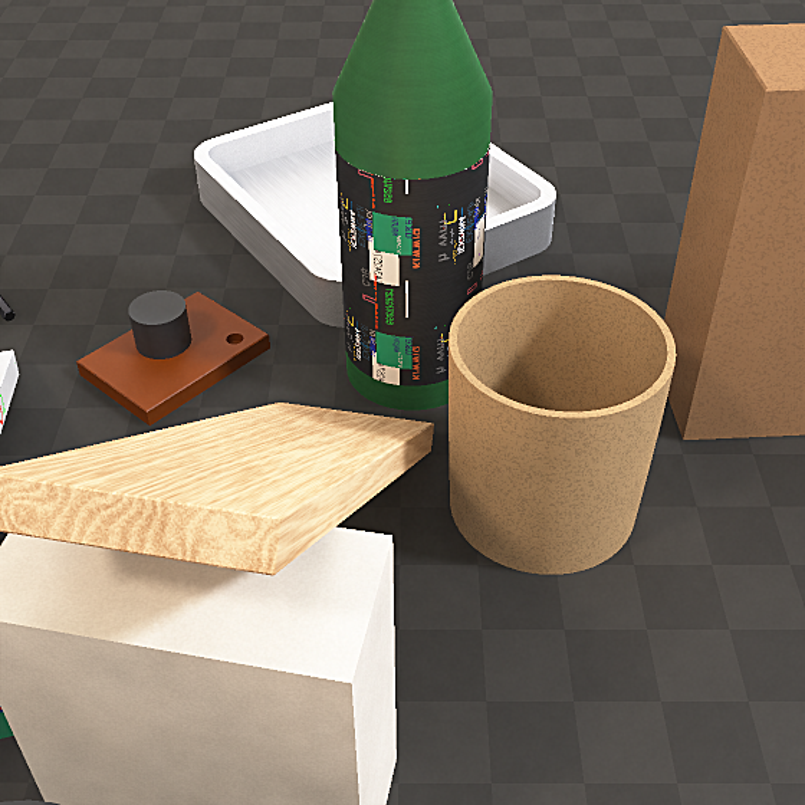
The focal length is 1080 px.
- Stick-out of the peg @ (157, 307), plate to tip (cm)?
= 2
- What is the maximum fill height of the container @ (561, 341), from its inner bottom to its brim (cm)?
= 8
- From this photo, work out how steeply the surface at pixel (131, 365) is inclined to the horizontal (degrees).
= 0
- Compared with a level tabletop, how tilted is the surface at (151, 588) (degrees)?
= 0
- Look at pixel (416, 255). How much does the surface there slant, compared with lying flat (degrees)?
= 90
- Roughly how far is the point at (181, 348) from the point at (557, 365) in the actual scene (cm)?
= 18
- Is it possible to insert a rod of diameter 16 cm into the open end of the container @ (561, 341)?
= Nope
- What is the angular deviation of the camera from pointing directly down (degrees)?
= 48
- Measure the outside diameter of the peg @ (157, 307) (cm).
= 3
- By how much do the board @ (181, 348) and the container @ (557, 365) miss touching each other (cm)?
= 12
